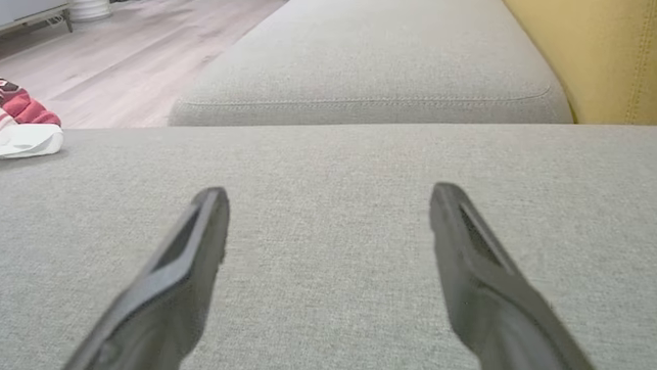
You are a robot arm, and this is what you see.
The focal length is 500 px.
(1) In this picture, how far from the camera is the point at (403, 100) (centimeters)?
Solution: Approx. 63.8cm.
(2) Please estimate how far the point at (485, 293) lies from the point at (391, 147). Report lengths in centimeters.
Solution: Approx. 33.7cm.
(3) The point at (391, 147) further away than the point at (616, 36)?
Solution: No.
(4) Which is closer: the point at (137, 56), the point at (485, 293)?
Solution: The point at (485, 293).
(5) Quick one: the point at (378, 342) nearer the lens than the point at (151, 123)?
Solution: Yes.
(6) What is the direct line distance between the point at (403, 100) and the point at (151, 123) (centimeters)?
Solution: Approx. 114.1cm.
